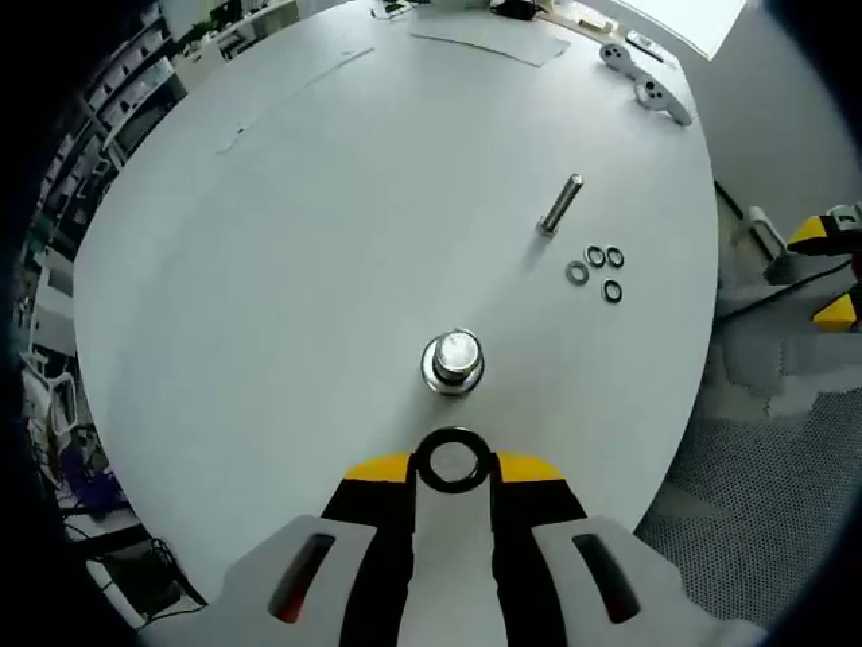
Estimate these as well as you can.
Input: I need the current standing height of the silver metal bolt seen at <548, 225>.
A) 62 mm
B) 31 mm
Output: A)
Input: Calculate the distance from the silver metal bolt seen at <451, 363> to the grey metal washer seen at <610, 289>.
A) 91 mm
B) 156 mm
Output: B)
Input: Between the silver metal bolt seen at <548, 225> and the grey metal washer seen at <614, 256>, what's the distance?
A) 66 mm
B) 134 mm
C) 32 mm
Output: A)
